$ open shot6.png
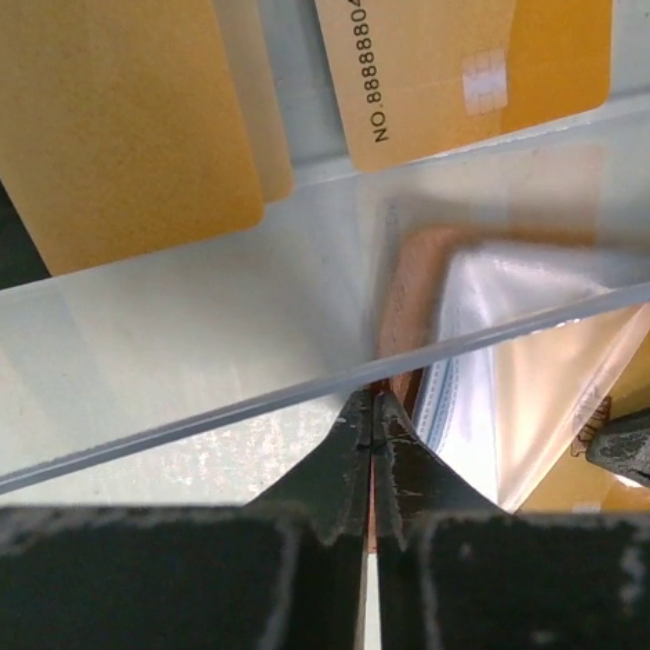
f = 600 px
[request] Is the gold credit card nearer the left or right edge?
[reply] right
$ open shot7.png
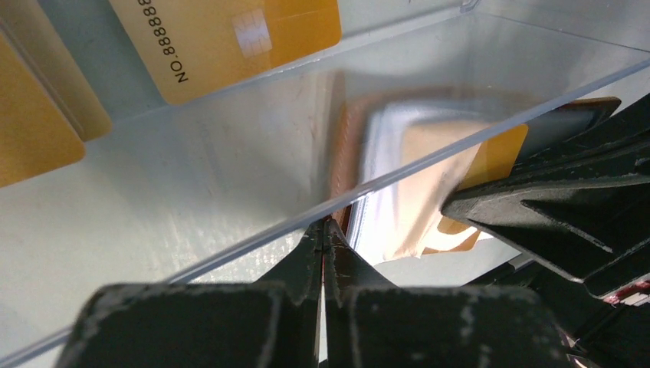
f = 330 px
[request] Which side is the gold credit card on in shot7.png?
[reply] left
